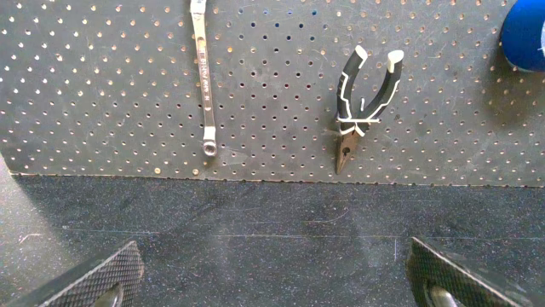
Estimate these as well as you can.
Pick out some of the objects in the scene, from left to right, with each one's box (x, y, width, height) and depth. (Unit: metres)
- gray metal pegboard: [0, 0, 545, 186]; 0.324 m
- silver metal wrench: [190, 0, 27, 156]; 0.335 m
- black and white pliers: [336, 45, 68, 129]; 0.307 m

